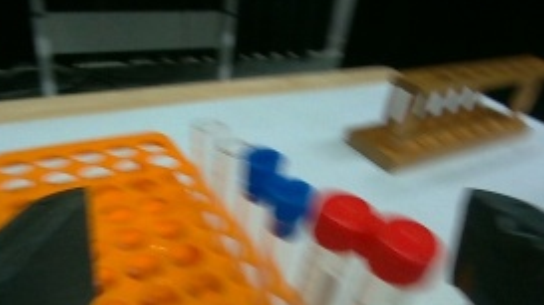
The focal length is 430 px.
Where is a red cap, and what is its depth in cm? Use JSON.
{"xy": [401, 244], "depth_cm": 12.1}
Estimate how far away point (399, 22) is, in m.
1.366
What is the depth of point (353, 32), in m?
1.541
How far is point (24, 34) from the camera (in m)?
1.900
